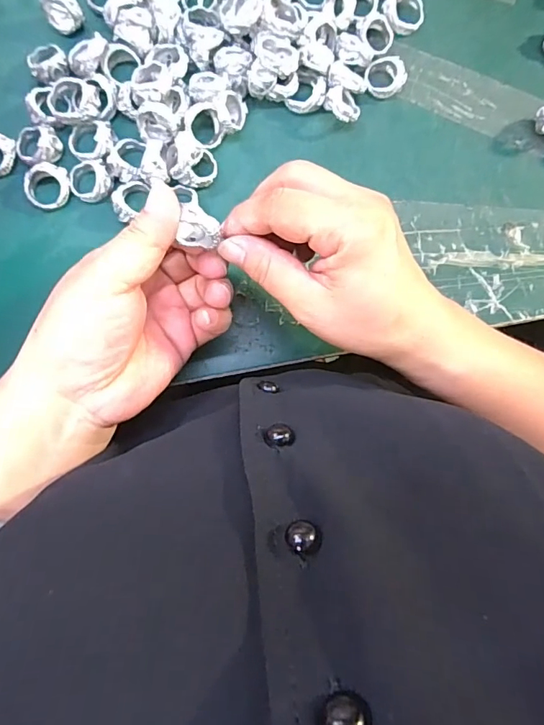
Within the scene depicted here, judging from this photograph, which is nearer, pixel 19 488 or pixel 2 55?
pixel 19 488

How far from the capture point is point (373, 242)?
0.190 m

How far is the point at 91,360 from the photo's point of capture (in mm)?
202

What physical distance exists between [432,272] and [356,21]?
0.605 ft

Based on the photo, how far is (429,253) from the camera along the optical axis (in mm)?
305

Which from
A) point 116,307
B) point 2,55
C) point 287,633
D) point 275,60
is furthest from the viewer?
point 2,55

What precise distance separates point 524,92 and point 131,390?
0.339 m

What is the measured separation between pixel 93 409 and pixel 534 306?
0.283m

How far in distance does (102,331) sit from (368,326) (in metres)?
0.116

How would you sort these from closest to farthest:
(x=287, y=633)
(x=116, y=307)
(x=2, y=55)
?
(x=287, y=633)
(x=116, y=307)
(x=2, y=55)

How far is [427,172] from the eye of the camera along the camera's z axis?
12.29 inches

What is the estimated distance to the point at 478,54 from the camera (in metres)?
0.317

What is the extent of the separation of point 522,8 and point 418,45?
0.091 m

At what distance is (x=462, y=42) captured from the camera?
31.8 cm

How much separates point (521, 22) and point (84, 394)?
0.397 metres

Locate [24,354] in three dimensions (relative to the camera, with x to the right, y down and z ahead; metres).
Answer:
(-0.109, -0.004, 0.209)

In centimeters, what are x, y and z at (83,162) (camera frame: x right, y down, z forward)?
(-11.9, -12.8, 29.0)

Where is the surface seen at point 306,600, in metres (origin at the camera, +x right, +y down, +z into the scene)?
(0.010, 0.067, 0.137)

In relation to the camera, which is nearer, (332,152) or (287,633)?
(287,633)

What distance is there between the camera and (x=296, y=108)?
30.1 cm

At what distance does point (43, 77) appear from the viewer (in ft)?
0.958

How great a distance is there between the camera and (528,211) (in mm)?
311

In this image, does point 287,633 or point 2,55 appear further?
point 2,55
